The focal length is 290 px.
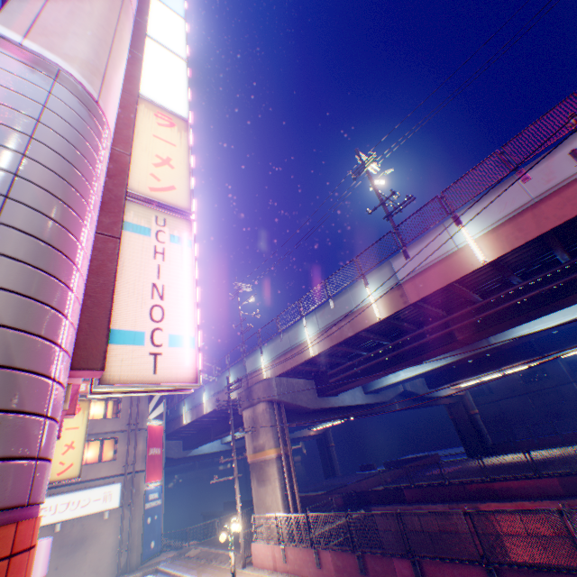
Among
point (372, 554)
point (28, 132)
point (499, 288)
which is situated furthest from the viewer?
point (499, 288)

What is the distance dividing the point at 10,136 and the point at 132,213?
2508 millimetres

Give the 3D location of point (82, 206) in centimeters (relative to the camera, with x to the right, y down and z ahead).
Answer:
(-221, -88, 310)

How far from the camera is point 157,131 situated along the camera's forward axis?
6730 mm

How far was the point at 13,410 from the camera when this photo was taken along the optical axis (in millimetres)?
1923

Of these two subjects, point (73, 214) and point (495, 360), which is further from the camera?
point (495, 360)

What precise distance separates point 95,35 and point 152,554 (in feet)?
98.1

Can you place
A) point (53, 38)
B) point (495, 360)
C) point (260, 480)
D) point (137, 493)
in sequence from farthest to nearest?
point (495, 360) → point (137, 493) → point (260, 480) → point (53, 38)

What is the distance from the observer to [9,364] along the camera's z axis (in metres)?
1.98

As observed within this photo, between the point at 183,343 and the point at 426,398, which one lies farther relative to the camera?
the point at 426,398

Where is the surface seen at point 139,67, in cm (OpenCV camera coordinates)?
(-316, -469, 611)

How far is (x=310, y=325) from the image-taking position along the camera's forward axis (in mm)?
17875

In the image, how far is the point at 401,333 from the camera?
16812mm

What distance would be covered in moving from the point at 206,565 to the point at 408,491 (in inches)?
532

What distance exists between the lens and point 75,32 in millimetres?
4008

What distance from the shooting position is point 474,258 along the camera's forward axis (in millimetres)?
11367

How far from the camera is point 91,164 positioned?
344 cm

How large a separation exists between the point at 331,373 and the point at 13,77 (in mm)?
20115

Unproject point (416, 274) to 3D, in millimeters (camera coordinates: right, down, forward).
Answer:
(5838, -635, 13109)

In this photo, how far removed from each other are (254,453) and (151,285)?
58.1 feet

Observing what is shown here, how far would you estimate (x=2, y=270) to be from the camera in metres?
2.15

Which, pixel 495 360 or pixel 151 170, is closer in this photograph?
pixel 151 170

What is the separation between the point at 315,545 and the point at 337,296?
1133cm
